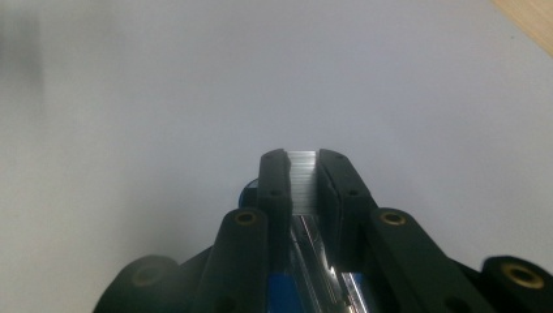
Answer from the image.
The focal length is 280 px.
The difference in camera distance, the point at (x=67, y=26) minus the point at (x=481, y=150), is 3 inches.
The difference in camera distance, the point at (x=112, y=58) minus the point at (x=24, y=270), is 3 inches.
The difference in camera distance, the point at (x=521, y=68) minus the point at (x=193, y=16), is -2 inches.
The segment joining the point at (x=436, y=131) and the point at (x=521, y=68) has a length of 3 inches.
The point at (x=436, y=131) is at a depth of 7 inches.
